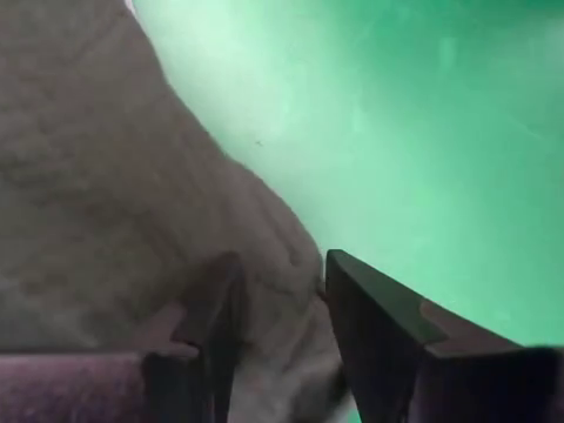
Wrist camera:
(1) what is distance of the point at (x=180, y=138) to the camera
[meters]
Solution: 0.144
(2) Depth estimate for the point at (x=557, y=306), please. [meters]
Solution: 0.208
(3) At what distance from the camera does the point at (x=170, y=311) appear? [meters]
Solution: 0.068
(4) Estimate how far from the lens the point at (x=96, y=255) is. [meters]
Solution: 0.138
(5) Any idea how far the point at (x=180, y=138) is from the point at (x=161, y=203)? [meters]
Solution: 0.026
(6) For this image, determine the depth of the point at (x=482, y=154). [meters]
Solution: 0.186
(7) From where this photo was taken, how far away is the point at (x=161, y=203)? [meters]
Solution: 0.141
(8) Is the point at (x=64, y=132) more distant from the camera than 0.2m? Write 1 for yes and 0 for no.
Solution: 0
